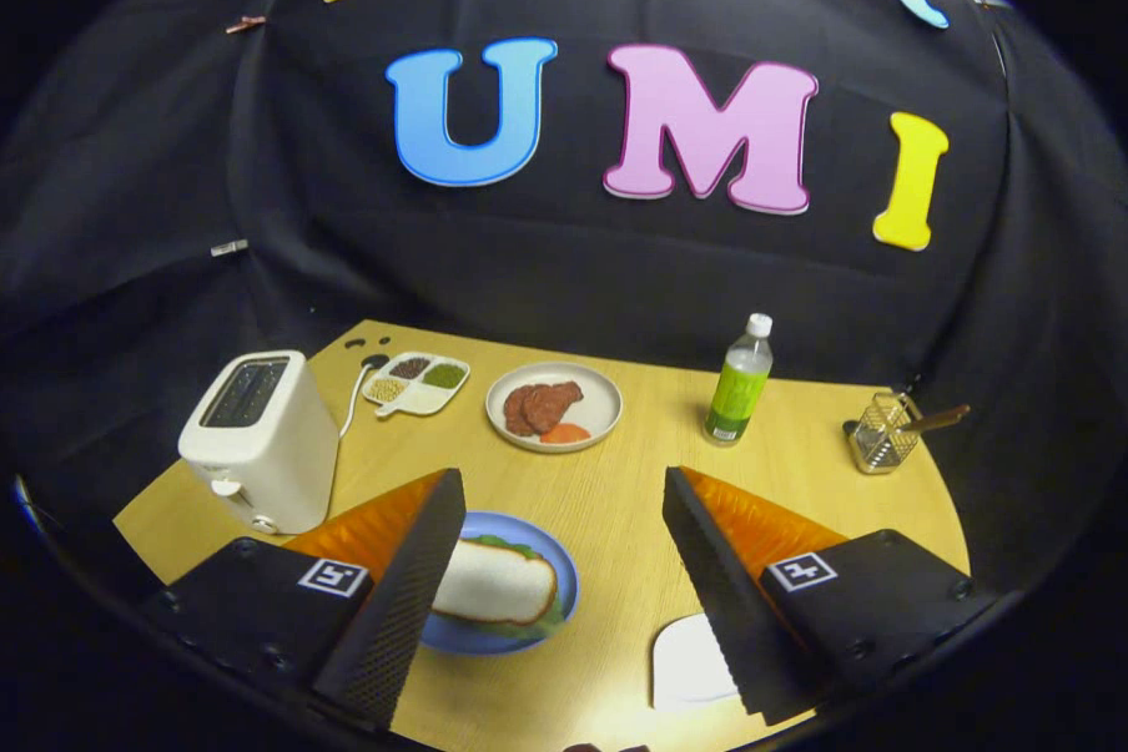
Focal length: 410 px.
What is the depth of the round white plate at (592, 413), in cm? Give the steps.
Real size ~ 20.7 cm
Edge pixels: (486, 407), (622, 407)
Size in pixels = 622 - 486 = 136 px
Depth = focal length * real size / size in pixels = 410 * 20.7 / 136 = 62.4 cm
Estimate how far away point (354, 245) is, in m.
0.839
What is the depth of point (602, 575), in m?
0.344
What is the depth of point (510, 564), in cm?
32.0
